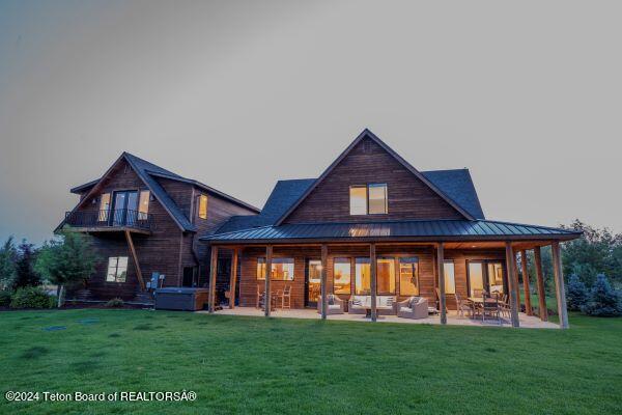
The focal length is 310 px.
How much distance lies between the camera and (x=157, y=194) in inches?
679

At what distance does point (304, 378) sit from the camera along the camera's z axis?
5004 millimetres

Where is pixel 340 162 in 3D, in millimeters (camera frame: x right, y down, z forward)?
(1456, -2222, 15203)

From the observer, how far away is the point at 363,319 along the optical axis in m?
12.0

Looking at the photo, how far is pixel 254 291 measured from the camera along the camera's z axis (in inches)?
625

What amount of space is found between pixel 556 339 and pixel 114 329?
499 inches

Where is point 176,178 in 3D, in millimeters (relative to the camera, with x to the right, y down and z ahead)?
(-7962, -1691, 18297)

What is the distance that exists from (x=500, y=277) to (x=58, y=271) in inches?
820

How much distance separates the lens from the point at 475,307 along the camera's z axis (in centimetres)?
1207

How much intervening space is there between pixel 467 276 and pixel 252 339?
11.0m

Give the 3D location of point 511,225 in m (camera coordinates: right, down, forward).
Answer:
(7.34, 0.66, 11.28)

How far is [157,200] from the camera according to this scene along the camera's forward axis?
17719 millimetres

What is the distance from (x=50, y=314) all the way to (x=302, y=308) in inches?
413

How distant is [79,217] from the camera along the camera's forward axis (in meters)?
18.5

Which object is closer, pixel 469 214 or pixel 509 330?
pixel 509 330

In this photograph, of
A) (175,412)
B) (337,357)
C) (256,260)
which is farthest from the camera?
(256,260)

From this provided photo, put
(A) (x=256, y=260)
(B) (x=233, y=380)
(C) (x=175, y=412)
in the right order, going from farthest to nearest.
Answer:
1. (A) (x=256, y=260)
2. (B) (x=233, y=380)
3. (C) (x=175, y=412)

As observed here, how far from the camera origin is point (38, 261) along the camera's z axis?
1483 cm

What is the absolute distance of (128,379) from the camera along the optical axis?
4.89 m

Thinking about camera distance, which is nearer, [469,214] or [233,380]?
[233,380]

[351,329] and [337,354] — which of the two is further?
[351,329]

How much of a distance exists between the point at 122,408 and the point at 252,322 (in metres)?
7.29

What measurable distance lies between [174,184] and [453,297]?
16538mm
